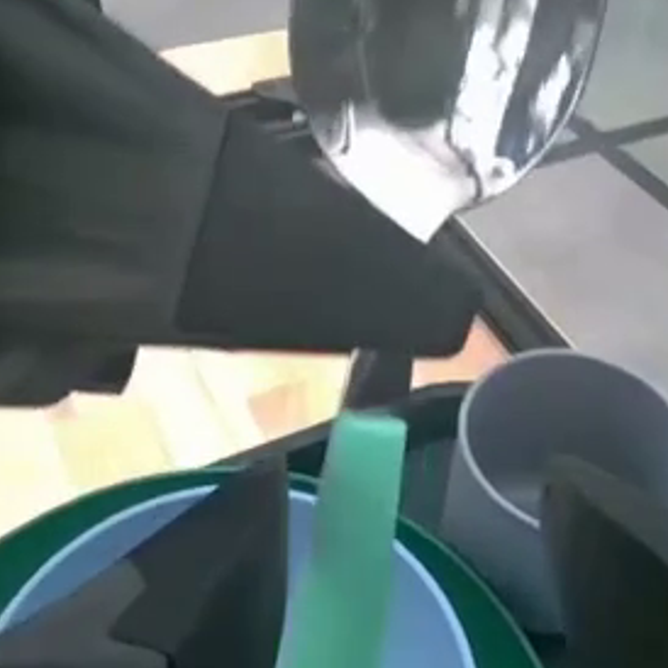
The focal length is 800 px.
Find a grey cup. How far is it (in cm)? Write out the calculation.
Position in the image: (559, 405)
Edges: (466, 557), (647, 382)
Size in the image = √((647 - 466)² + (557 - 382)²) = 252 px
Actual size ≈ 9.6 cm
Distance = focal length · actual size / size in the image = 800 · 9.6 / 252 = 30.5 cm
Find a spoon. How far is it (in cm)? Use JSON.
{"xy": [444, 20], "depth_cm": 10.6}
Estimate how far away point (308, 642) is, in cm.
12.5
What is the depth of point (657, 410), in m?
0.298
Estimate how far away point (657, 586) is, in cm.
7.6
